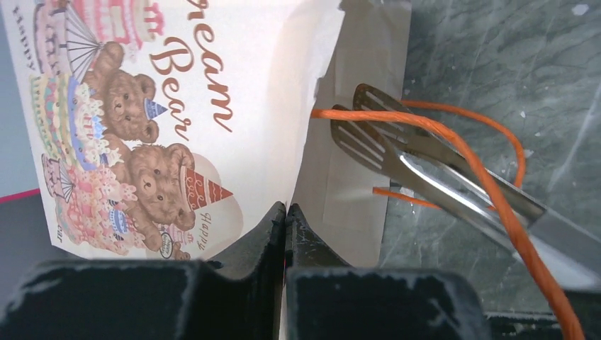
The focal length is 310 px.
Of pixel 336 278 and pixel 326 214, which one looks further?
pixel 326 214

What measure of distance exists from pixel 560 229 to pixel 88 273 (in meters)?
0.20

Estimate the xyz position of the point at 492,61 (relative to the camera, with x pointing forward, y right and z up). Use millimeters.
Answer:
(214, 137, 78)

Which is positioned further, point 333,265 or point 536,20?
point 536,20

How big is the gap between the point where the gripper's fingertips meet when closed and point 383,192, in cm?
14.2

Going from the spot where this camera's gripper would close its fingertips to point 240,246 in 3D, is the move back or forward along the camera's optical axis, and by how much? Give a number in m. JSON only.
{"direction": "back", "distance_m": 0.057}

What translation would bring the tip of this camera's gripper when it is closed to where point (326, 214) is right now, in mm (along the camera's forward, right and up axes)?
(131, 31, -22)

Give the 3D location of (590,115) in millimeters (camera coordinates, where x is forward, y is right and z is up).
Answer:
(203, 195, 38)

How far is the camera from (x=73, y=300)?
0.03 m

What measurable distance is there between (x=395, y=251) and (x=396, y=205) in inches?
1.75

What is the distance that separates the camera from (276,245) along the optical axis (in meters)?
0.10

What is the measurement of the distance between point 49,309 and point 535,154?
0.898 ft

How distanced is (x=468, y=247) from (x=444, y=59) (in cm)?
15.3

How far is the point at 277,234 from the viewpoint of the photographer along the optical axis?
0.10 m

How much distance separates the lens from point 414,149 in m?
0.18

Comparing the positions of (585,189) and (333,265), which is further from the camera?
(585,189)

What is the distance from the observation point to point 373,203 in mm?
272

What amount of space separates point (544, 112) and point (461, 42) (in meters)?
0.08

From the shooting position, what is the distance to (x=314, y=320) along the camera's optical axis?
0.03 metres

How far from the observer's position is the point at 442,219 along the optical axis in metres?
0.25

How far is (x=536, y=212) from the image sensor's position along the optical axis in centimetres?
16.2

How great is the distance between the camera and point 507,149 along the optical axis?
22.5 centimetres

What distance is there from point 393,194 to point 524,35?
14.5 cm

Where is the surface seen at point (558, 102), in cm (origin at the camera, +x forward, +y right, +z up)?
(20.7, 17.7, 4.8)

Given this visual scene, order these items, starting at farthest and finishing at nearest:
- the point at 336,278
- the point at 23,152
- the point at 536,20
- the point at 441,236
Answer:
the point at 23,152
the point at 441,236
the point at 536,20
the point at 336,278

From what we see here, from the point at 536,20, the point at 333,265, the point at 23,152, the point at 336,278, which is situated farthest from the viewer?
the point at 23,152

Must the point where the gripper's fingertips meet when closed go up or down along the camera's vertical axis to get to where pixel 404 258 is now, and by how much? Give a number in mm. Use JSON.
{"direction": "down", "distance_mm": 61}
